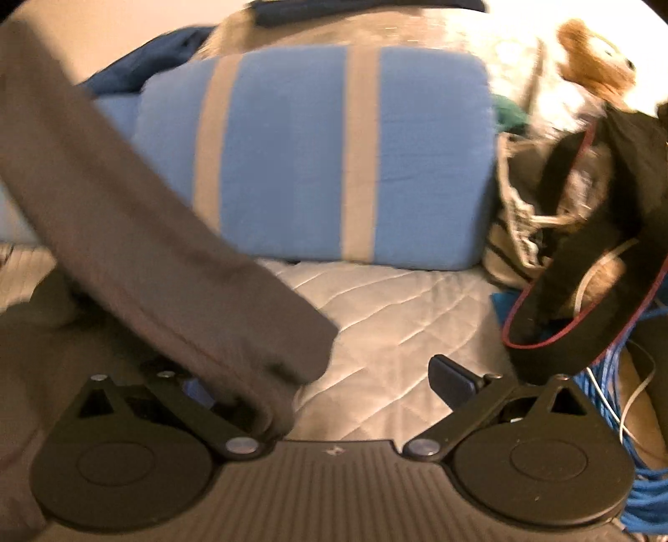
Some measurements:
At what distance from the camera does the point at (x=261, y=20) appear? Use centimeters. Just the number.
39.6
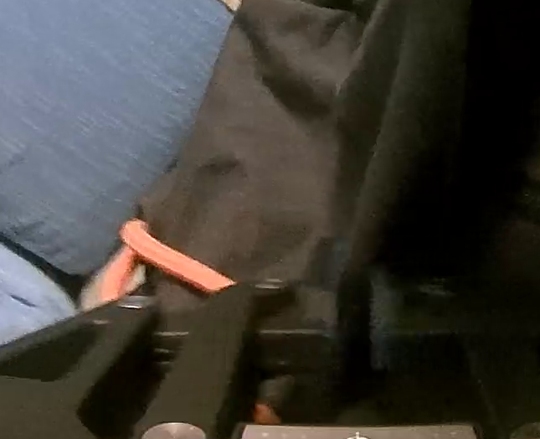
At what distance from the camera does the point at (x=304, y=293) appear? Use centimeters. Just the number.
10.8
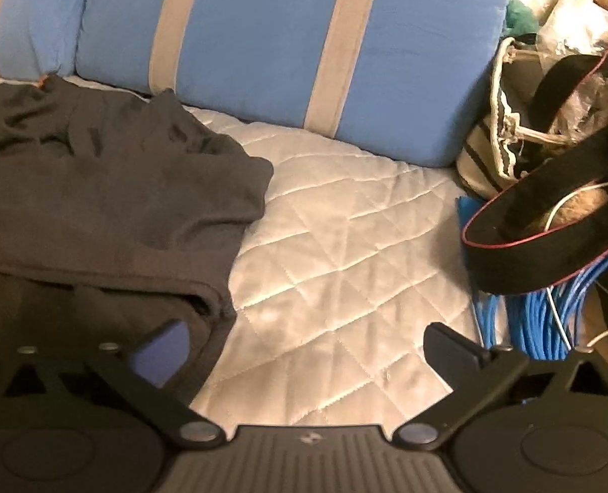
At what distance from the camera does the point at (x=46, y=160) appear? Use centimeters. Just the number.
28.4
